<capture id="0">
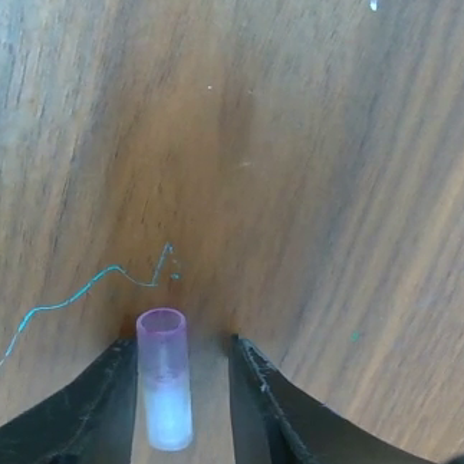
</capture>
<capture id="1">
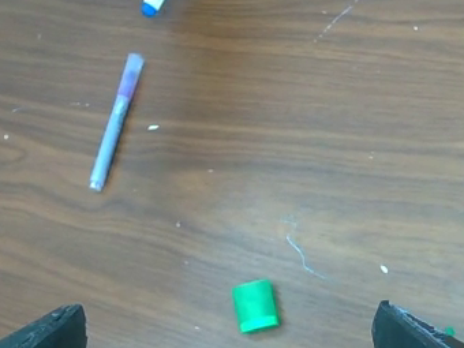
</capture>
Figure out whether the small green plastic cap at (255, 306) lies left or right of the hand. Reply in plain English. To reach the small green plastic cap at (255, 306), the hand has to go right.
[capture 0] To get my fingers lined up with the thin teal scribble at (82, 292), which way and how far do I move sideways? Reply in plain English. For the fingers to line up with the thin teal scribble at (82, 292), the hand should shift 0.9 in to the left.
